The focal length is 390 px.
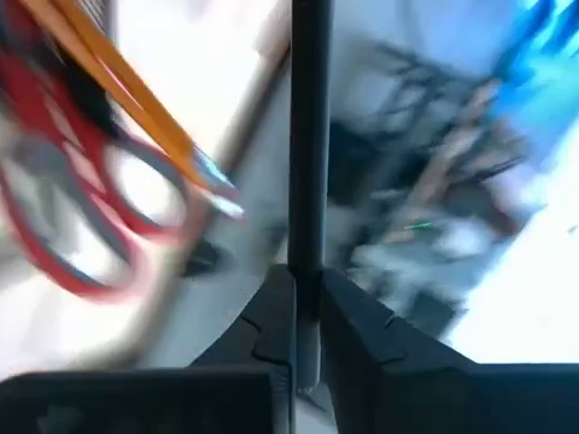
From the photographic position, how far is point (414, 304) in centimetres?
308.4

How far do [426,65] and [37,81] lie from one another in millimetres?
3105

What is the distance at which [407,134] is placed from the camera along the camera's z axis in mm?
2938

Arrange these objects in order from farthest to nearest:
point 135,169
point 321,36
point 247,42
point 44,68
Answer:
point 247,42
point 135,169
point 44,68
point 321,36

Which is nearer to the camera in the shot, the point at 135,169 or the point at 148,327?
the point at 135,169

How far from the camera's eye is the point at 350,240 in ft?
10.656

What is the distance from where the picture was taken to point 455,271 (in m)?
3.022

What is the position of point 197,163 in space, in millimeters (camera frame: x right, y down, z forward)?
(-43, -25, 183)

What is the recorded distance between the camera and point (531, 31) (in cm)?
307.5

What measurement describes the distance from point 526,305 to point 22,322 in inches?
130.80

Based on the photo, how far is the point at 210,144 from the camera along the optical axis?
1.362ft

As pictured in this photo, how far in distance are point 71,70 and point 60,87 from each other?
0.41 inches

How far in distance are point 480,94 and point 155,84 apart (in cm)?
321.0

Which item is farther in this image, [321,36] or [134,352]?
[134,352]

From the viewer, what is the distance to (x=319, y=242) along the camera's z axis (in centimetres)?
10.5

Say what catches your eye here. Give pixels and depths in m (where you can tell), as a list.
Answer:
- thin dark pen (308, 271): 0.105 m
- straight dark rod (309, 121): 0.101 m
- scissors (72, 206)

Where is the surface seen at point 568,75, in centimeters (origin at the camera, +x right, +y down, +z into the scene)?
(207.8, -105.6, 297.3)

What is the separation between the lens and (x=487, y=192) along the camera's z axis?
2.992 meters
